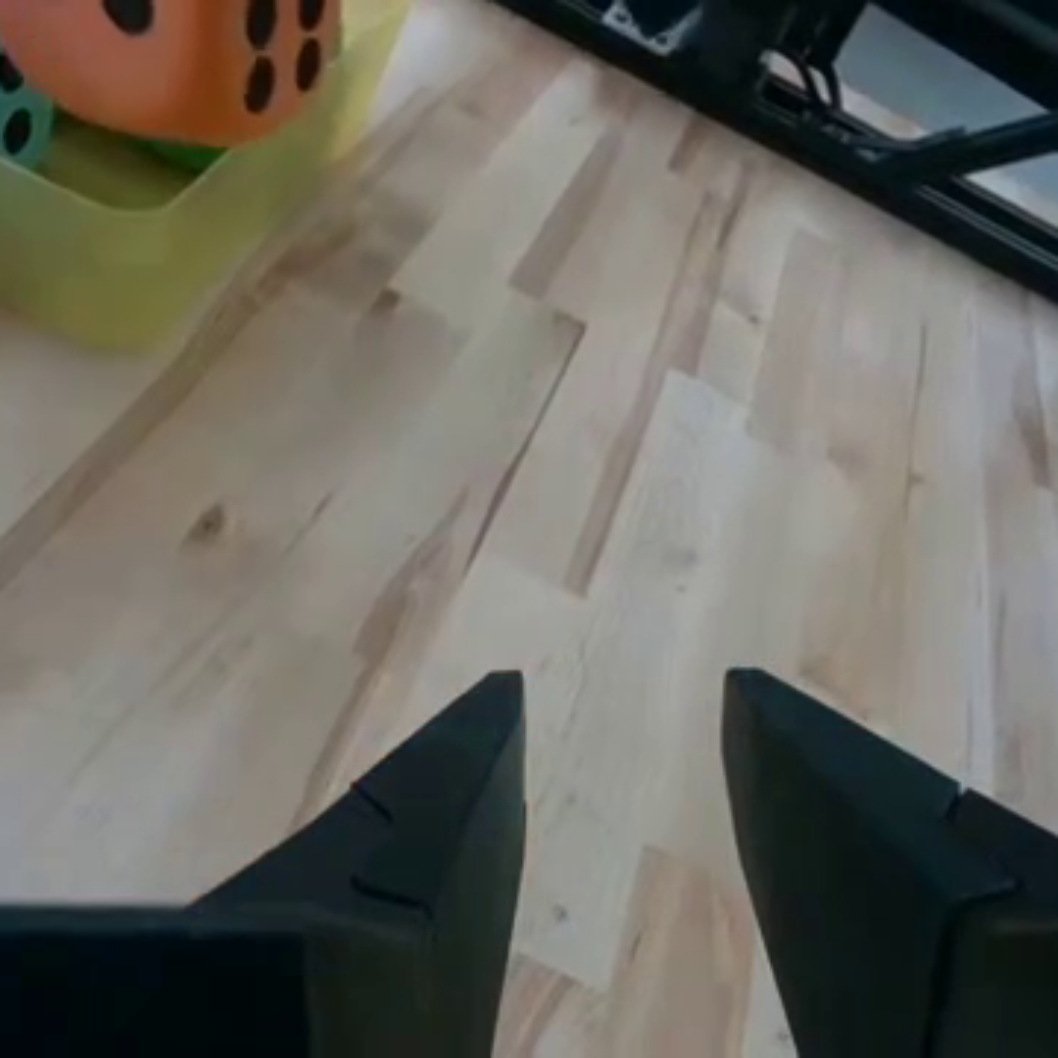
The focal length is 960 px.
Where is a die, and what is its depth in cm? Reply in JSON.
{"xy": [195, 72], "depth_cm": 29.7}
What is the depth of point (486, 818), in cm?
7.2
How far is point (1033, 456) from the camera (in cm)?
52.2
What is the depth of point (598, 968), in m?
0.27
